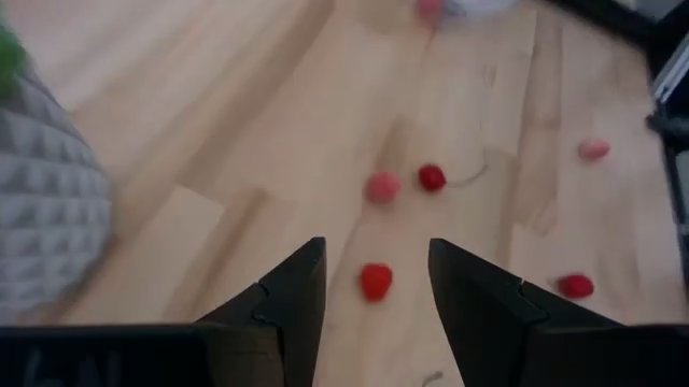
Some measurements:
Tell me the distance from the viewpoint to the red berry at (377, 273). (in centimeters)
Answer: 25.2 centimeters
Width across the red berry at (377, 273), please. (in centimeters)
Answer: 2.3 centimeters
